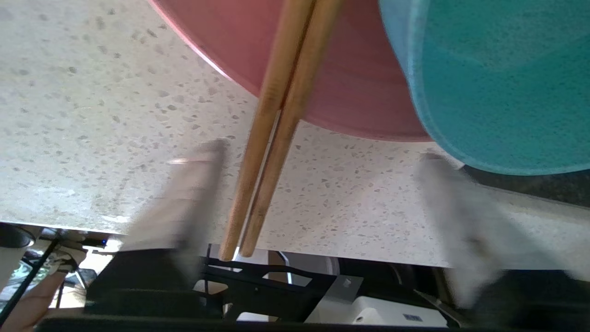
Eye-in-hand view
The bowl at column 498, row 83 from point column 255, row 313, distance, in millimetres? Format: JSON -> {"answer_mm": 341}
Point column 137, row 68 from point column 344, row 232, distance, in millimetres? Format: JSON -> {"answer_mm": 177}
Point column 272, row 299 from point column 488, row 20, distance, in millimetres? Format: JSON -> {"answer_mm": 335}
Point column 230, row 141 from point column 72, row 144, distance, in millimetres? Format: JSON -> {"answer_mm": 78}
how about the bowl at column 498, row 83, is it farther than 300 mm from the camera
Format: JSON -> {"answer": false}
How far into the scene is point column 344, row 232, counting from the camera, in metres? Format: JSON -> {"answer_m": 0.234}
